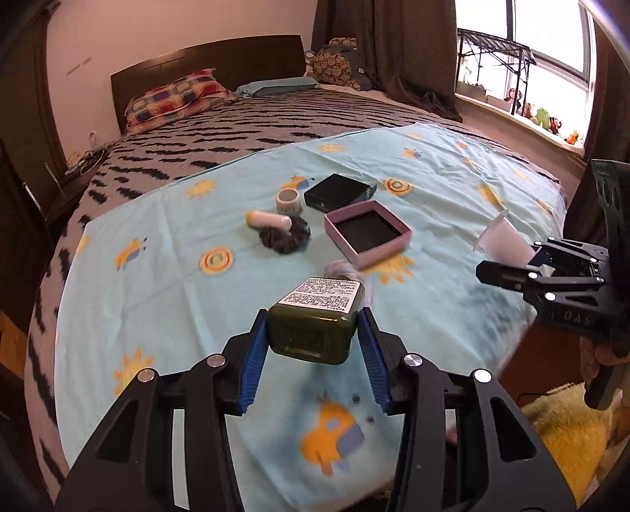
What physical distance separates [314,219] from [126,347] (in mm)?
279

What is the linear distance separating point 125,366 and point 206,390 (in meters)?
0.20

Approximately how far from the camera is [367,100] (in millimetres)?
1106

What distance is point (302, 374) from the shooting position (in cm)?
17.5

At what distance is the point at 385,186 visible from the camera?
1.201ft

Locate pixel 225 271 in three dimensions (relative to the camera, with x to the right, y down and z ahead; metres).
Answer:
(-0.099, 0.019, 0.255)

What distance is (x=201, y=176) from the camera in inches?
17.61

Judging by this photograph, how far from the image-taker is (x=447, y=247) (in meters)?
0.27

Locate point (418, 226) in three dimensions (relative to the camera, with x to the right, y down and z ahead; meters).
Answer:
(0.135, -0.036, 0.296)

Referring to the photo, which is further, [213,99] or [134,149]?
[213,99]

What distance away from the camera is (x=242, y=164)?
470mm

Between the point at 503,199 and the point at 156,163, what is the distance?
2.874ft

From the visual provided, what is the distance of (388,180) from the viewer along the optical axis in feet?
1.22

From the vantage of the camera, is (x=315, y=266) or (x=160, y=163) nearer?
(x=315, y=266)

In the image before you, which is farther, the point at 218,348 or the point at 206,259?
the point at 206,259

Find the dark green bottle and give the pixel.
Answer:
(315, 322)

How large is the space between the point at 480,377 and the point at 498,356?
0.18 meters

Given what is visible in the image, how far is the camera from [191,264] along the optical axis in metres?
0.27

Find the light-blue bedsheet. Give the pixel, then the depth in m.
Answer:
(177, 275), 0.252 m
